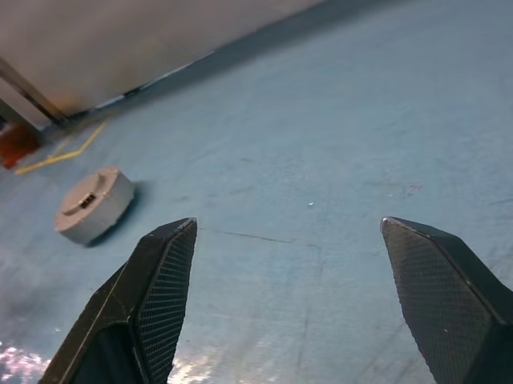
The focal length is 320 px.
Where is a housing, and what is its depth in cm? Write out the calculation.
Pixel: (94, 204)
Edges: (64, 235), (124, 175)
Span in the image = √((124 − 64)² + (235 − 175)²) = 85 px
Physical span ≈ 8.7 cm
Distance from the camera = focal length × physical span ÷ span in the image = 320 × 8.7 ÷ 85 = 32.8 cm
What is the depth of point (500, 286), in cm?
6.3
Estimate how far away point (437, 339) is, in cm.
7.4
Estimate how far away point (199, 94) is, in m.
0.51
